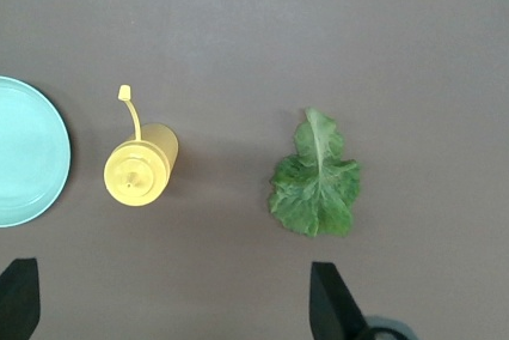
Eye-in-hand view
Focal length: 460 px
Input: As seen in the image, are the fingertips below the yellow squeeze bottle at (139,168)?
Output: yes
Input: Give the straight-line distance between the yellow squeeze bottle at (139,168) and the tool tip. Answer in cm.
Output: about 28.7 cm
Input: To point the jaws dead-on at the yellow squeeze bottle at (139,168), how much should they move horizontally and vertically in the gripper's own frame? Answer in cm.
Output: left 5.4 cm, down 3.3 cm
